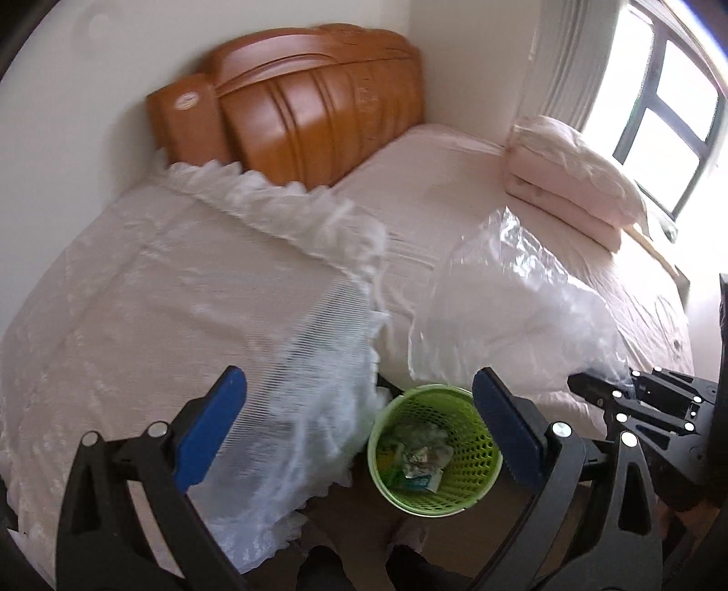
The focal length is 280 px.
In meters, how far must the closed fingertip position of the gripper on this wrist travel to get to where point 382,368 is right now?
0.52

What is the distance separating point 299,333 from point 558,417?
2.106ft

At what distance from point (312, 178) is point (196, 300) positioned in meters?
0.66

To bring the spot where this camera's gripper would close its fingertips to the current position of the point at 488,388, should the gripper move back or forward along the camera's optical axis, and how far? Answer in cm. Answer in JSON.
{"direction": "back", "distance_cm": 3.3}

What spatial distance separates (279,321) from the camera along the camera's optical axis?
10.56 inches

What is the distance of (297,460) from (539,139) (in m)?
1.24

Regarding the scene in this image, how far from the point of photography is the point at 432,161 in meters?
1.12

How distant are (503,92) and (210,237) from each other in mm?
1680

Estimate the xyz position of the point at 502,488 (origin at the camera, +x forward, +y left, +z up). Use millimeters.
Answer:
(805, -568, -755)

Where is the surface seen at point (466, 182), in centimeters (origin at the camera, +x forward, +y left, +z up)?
(103.5, -44.8, 47.2)

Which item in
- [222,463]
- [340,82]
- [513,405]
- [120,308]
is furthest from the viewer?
[340,82]

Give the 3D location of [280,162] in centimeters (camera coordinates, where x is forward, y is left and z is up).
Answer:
(66.8, 20.7, 35.7)

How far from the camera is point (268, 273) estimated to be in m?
0.30

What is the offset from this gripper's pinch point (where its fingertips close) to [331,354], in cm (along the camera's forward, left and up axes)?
(14.8, 2.7, -2.3)

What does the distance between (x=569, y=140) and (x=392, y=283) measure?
1.00 meters

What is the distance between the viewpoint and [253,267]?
12.02 inches

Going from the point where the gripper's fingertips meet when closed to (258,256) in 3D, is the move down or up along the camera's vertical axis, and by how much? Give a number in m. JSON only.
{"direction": "up", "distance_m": 0.082}

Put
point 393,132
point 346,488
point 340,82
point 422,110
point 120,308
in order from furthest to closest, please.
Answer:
point 422,110 → point 393,132 → point 346,488 → point 340,82 → point 120,308

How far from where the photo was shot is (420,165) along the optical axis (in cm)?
108.2

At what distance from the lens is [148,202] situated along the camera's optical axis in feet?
1.31

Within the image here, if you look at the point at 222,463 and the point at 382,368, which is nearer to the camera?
the point at 222,463

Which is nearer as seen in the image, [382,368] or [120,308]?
[120,308]

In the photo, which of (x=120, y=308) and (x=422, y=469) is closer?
(x=120, y=308)

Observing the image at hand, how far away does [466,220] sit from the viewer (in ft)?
2.90

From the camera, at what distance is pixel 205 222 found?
352 mm

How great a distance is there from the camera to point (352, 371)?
35.7cm

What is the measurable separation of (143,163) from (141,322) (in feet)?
1.53
